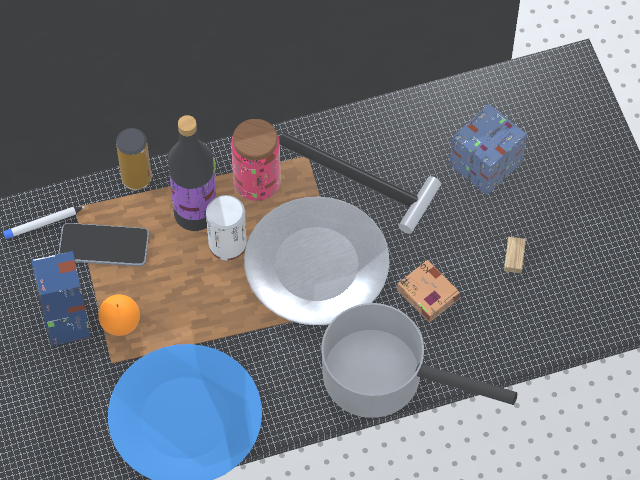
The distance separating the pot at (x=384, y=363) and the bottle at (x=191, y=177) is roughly 0.45 m.
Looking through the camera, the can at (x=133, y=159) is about 3.80 m away.
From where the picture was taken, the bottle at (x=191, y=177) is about 3.69 m away.
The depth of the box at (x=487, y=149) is 3.83 m.
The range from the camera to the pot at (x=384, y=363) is 3.74 m.
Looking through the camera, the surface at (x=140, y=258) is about 3.82 m away.
